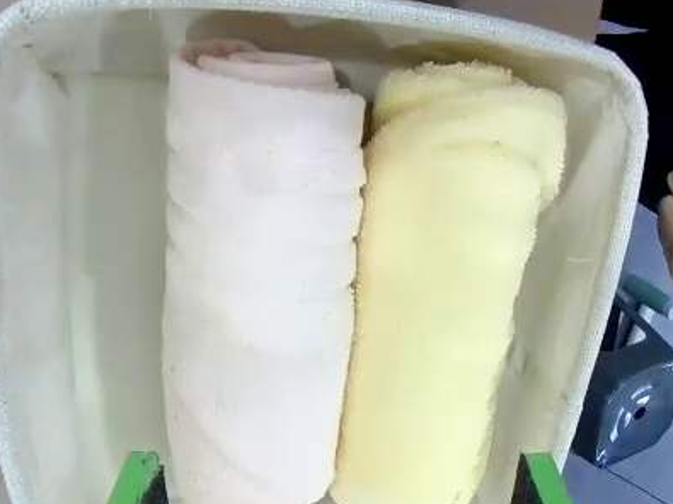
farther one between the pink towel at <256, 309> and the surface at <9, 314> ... pink towel at <256, 309>
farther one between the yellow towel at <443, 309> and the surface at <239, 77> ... yellow towel at <443, 309>
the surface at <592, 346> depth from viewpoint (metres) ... 0.231
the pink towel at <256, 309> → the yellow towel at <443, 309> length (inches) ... 2.8
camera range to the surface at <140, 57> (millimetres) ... 218
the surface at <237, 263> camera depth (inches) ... 8.3
